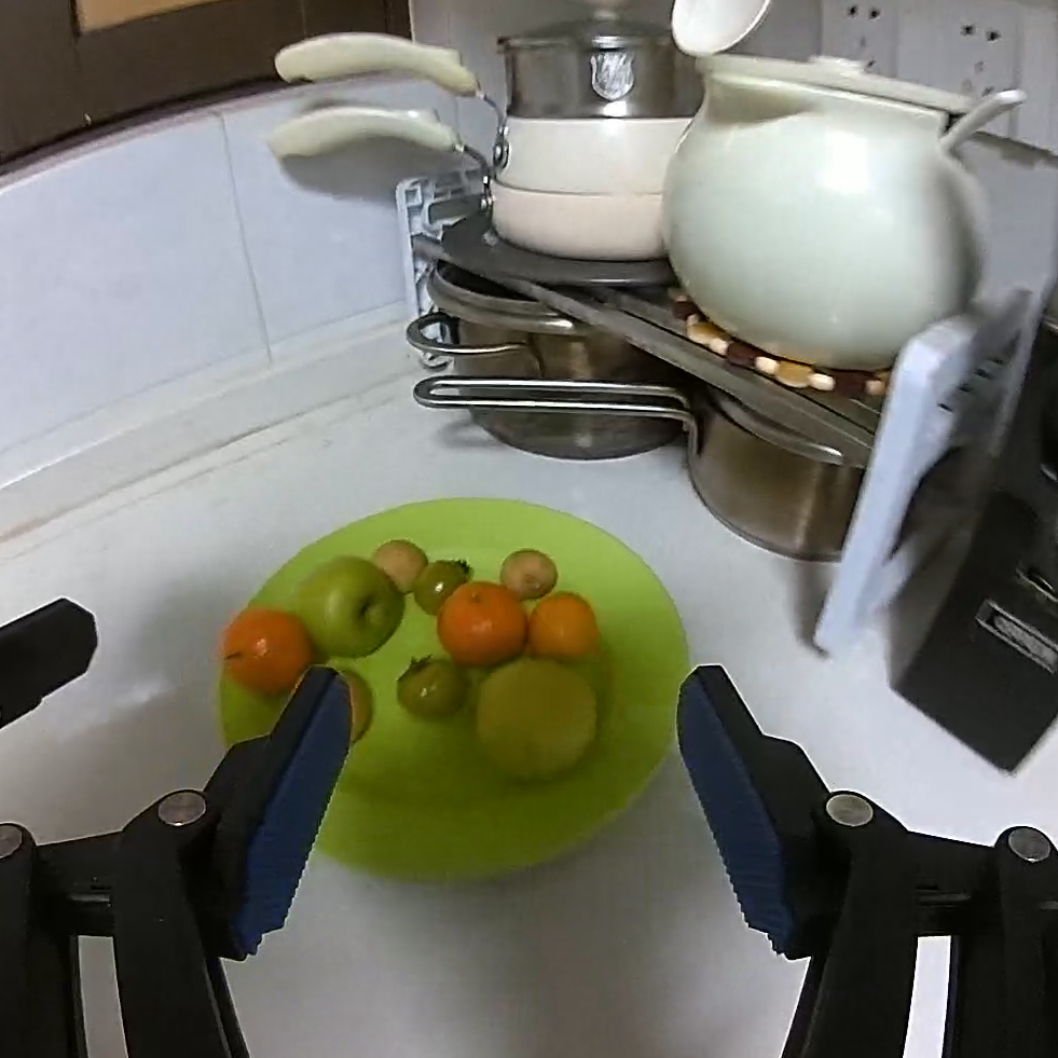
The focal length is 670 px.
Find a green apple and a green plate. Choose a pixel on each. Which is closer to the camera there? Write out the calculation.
Green apple: pixel (352, 605), depth: about 29.6 cm
Green plate: pixel (424, 810), depth: about 24.6 cm
Depths: 24.6 < 29.6
Answer: green plate
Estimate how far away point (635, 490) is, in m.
0.42
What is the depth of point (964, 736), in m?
0.25
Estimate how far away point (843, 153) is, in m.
0.20
